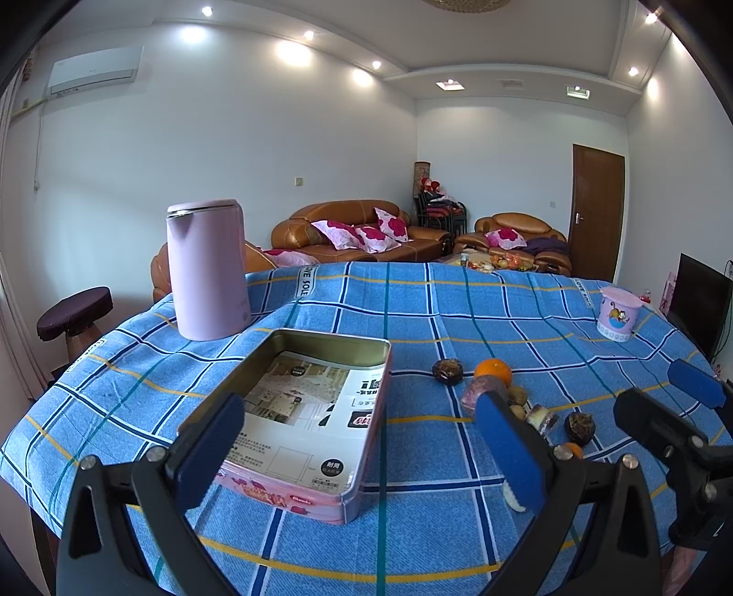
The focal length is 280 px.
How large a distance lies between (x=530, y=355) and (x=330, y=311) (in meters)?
0.325

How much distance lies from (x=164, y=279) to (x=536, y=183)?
454.5 centimetres

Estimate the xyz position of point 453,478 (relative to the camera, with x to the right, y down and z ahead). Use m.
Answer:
(0.078, 0.136, 0.193)

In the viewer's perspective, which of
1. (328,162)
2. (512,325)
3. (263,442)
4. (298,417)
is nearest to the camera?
(263,442)

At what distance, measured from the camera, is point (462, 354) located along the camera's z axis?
0.361 metres

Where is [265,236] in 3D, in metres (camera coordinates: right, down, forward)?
(-0.891, -0.738, 2.499)

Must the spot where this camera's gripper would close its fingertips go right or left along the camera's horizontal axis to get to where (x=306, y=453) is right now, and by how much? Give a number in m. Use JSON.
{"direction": "left", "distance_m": 0.046}

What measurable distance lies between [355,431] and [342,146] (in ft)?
11.120

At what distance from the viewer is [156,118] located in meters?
1.321

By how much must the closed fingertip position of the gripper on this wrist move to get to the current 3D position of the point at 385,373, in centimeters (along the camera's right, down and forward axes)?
(2.7, 2.4, 13.8)

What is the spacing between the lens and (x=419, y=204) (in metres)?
3.928

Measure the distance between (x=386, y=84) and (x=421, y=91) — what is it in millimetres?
640

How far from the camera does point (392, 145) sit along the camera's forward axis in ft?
11.769

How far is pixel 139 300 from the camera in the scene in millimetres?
1686

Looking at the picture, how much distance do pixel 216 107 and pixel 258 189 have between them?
0.911 metres

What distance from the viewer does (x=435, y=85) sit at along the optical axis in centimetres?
307.4

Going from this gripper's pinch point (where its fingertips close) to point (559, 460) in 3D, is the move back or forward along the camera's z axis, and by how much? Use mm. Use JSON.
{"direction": "back", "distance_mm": 73}

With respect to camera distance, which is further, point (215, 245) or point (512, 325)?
point (512, 325)

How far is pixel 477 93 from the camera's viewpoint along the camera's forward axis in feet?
10.061

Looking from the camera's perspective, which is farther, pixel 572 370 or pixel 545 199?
pixel 545 199

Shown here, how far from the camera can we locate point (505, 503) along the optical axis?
16.2 cm

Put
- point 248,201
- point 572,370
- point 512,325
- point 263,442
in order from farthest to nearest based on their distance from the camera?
1. point 248,201
2. point 512,325
3. point 572,370
4. point 263,442

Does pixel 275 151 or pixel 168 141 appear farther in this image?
pixel 275 151

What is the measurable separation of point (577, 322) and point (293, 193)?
8.951 ft

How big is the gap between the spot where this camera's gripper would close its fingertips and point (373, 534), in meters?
0.124

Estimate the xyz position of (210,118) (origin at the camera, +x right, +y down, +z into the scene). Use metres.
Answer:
(-1.242, -1.639, 1.681)

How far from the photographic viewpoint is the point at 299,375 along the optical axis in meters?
0.328
